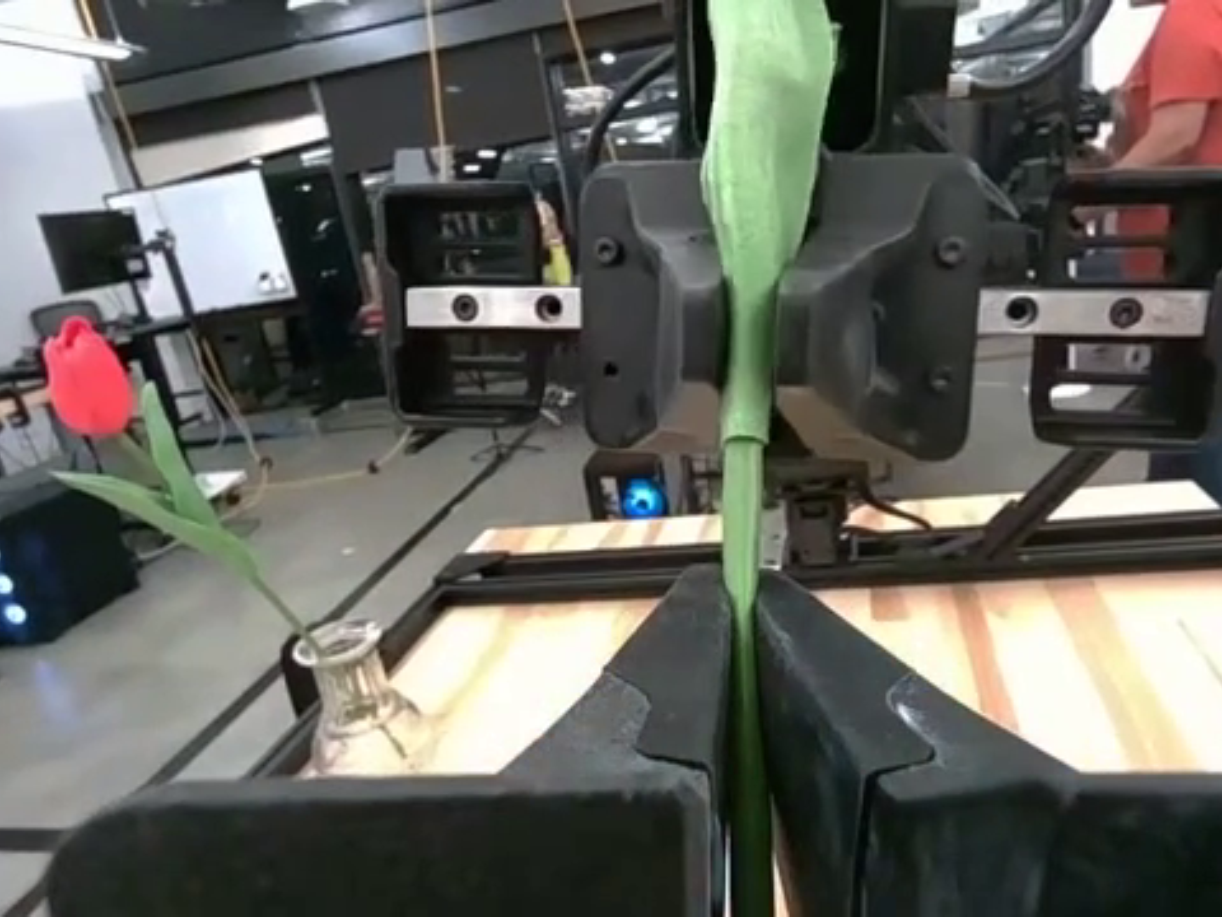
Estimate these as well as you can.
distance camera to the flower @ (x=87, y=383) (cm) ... 36
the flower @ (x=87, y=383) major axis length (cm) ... 5
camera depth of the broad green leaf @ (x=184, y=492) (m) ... 0.40
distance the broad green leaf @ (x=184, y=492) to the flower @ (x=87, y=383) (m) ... 0.07
